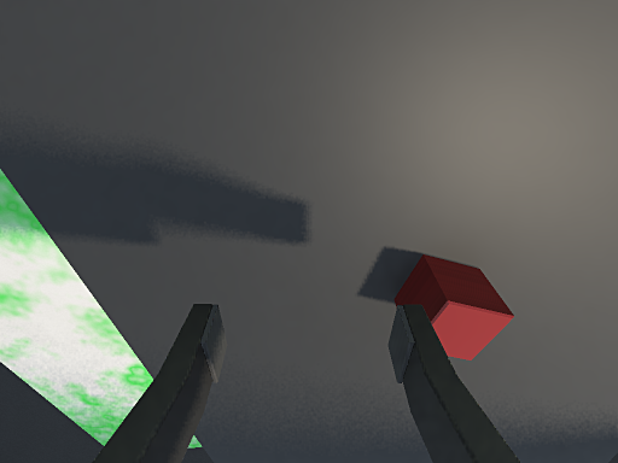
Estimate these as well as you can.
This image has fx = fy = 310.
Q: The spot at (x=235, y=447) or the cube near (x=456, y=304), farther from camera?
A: My answer is the spot at (x=235, y=447).
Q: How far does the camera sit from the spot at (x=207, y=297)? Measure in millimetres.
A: Approximately 175mm.
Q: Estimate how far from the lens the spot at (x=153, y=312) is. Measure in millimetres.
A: Roughly 181mm from the viewpoint.
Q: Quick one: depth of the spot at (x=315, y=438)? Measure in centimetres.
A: Roughly 27.2cm.
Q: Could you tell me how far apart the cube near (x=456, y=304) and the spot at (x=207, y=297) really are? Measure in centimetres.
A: Around 12.9cm, point to point.
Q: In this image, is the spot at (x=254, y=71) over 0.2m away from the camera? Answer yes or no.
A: no
